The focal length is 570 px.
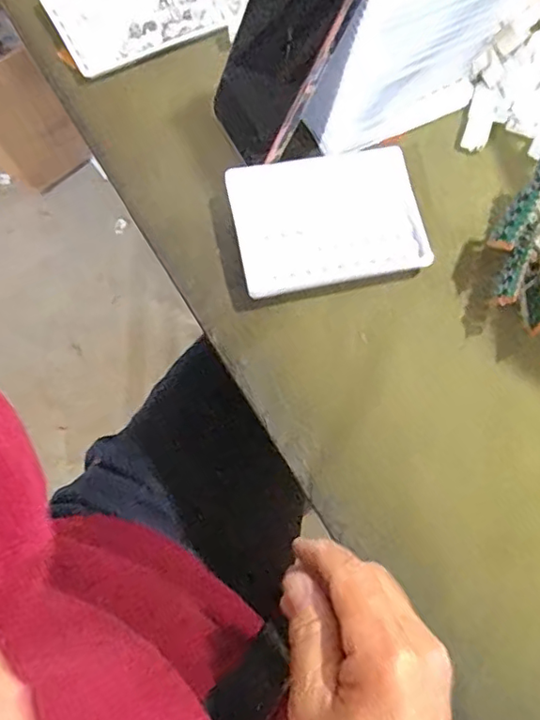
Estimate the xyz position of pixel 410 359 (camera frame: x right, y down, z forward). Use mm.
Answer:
(96, -1, 379)

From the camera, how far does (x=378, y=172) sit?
403 millimetres

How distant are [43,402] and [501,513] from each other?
0.925 m

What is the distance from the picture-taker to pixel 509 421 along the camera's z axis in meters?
0.362

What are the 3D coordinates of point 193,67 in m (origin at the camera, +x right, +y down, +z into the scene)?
(-0.059, -0.230, 0.447)

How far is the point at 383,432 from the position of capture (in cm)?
36.7

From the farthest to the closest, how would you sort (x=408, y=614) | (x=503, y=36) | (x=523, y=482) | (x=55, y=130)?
(x=55, y=130) > (x=503, y=36) > (x=523, y=482) > (x=408, y=614)

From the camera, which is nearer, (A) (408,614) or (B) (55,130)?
(A) (408,614)

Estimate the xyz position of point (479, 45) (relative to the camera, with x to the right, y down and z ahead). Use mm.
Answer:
(151, -228, 393)

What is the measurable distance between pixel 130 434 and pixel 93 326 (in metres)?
0.678

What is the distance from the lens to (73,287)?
44.51 inches

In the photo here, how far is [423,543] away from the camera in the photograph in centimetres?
34.4

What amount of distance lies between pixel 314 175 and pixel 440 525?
0.253m

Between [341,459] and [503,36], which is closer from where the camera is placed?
[341,459]

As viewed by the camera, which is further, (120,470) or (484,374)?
(120,470)

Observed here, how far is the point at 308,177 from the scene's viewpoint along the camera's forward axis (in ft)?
1.316

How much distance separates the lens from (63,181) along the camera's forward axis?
119.0 cm

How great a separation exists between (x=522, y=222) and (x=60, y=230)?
3.352 ft

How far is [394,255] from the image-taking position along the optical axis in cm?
39.0

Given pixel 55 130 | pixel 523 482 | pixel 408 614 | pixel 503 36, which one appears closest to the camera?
pixel 408 614

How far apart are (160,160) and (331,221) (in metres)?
0.137

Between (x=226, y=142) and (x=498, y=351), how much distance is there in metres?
0.249

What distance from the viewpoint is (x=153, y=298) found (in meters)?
1.131
